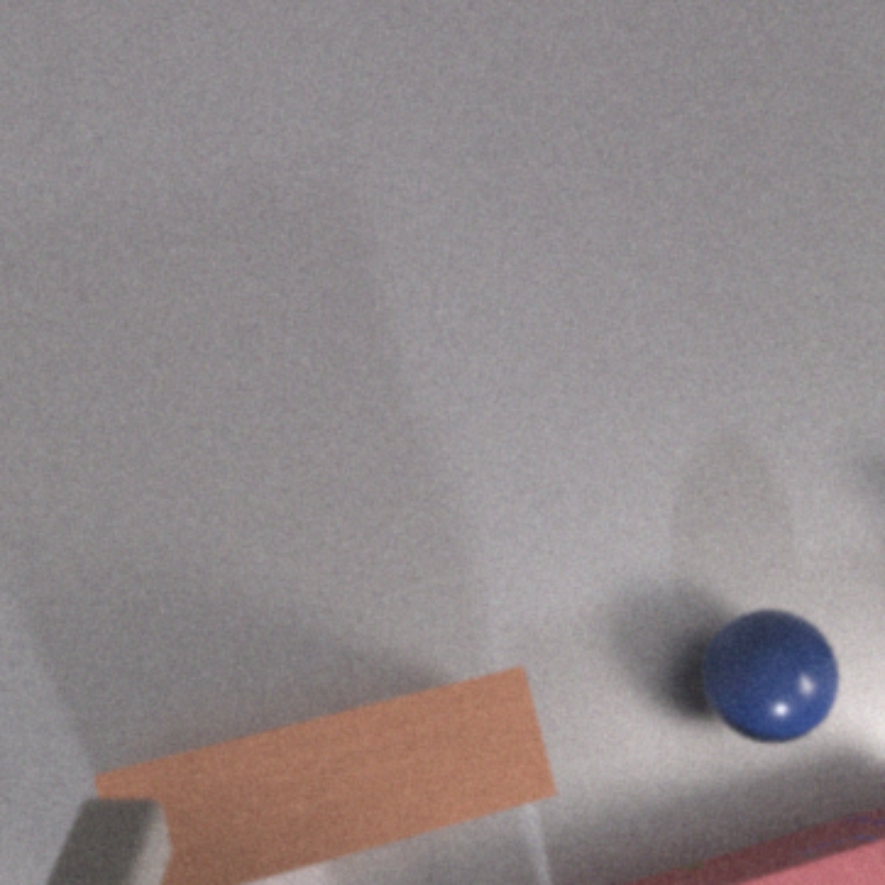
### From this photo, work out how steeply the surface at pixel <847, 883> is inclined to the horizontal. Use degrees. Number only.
0

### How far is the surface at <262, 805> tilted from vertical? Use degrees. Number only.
90

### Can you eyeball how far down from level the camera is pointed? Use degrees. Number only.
72

